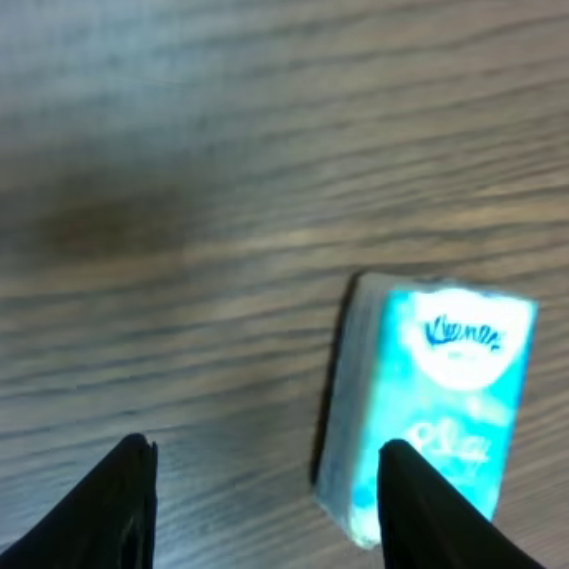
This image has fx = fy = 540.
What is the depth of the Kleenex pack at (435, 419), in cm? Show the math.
Real size ≈ 5.2 cm
Edges: (333, 400), (510, 434)
Apparent size = √((510 − 333)² + (434 − 400)²) = 180 px
Distance = focal length × real size ÷ apparent size = 540 × 5.2 ÷ 180 = 15.6 cm
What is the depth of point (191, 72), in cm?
14.1
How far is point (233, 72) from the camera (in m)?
0.14
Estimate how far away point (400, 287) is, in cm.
14.5
